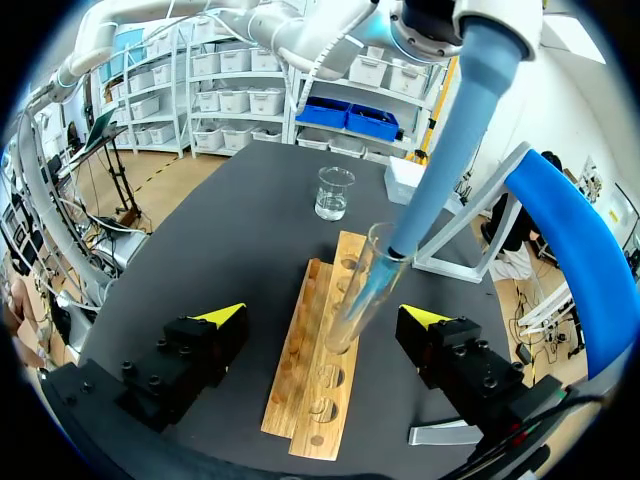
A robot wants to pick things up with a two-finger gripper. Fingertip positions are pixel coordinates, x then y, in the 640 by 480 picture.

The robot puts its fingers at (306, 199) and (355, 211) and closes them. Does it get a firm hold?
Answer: No

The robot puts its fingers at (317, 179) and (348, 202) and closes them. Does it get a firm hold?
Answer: Yes

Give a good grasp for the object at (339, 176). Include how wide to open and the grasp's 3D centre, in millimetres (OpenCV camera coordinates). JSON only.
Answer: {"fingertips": [[311, 185], [356, 194]], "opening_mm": 84, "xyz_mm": [18, -79, 381]}

